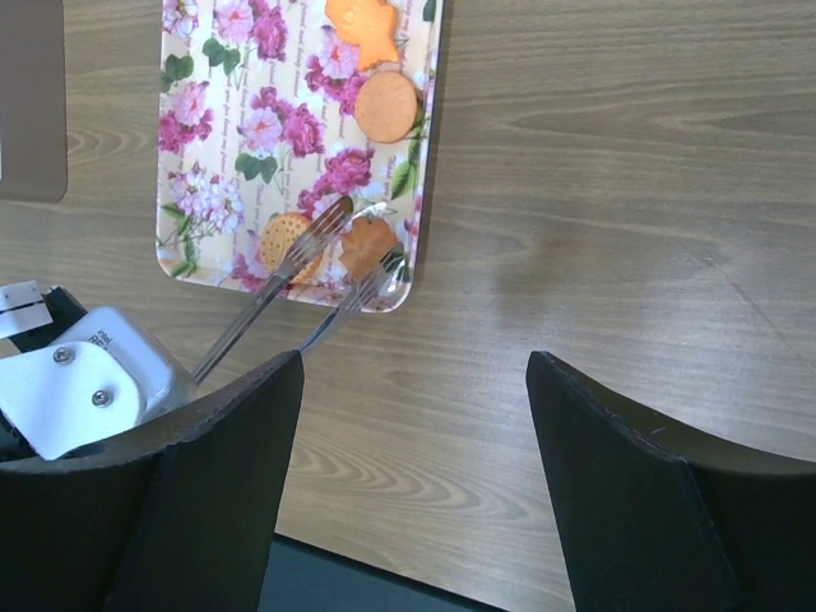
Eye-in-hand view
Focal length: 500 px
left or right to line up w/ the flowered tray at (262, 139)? left
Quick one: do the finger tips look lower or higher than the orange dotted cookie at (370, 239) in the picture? lower
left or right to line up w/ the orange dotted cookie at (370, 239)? left
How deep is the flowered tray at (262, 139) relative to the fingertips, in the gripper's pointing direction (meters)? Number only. 0.235
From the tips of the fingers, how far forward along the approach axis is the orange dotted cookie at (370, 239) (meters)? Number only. 0.156
